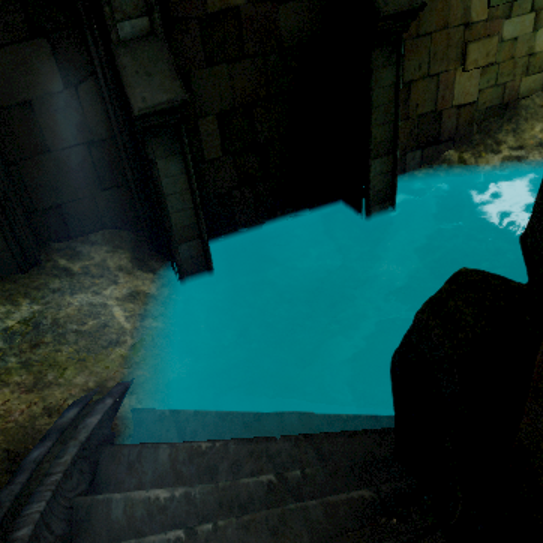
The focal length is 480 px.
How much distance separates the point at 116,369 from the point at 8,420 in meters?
1.41

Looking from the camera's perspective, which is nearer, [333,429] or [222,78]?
[333,429]

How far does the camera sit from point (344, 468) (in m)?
3.97

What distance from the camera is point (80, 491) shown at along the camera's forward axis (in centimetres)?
398

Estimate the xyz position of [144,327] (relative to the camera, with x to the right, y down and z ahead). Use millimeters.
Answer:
(-1813, 804, 6565)

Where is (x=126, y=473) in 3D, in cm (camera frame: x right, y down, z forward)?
(-138, 192, 434)

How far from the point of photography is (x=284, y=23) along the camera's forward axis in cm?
725

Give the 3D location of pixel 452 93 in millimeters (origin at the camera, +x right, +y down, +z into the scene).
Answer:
(3139, -3162, 9315)

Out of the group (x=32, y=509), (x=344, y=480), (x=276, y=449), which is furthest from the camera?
(x=276, y=449)

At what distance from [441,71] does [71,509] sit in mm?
8828

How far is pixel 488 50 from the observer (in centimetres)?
915

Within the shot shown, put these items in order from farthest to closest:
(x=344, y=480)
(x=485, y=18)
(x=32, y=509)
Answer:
1. (x=485, y=18)
2. (x=344, y=480)
3. (x=32, y=509)

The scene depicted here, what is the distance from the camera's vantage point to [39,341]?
5.91 meters

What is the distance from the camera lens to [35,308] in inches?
253

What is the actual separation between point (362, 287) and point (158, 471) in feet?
14.8

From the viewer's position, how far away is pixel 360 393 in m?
6.04

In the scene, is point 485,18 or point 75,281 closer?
point 75,281

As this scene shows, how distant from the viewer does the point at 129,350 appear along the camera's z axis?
614cm

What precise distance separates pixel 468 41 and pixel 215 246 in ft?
18.2

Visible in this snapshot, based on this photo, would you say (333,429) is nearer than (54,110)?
Yes

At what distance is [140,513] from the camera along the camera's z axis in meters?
3.68

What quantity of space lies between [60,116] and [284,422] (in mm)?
5353

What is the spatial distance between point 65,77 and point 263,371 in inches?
196
